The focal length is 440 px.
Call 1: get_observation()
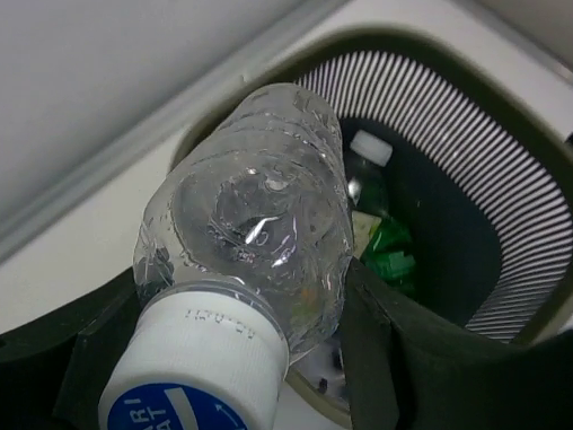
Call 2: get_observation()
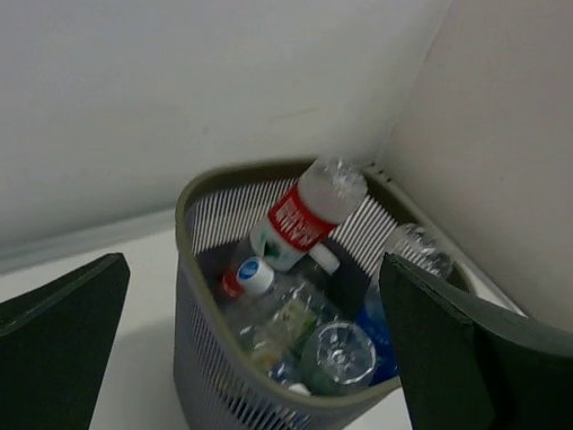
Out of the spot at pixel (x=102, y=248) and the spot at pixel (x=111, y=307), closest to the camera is the spot at pixel (x=111, y=307).
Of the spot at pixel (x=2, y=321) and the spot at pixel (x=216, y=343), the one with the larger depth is the spot at pixel (x=216, y=343).
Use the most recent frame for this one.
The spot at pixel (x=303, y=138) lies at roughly 91.6 cm from the camera.
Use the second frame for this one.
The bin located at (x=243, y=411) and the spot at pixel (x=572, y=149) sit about 73.0 cm from each other.
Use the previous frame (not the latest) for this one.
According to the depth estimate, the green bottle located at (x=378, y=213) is 44.4 cm from the camera.
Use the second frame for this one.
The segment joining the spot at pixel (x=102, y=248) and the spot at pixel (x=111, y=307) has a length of 61.5 cm.
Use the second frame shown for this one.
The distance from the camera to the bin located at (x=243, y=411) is 36.3 cm.
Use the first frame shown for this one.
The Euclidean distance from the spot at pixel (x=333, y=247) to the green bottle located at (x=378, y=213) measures 32.7 cm.
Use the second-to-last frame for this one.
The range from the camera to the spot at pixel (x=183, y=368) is 7.5 cm.
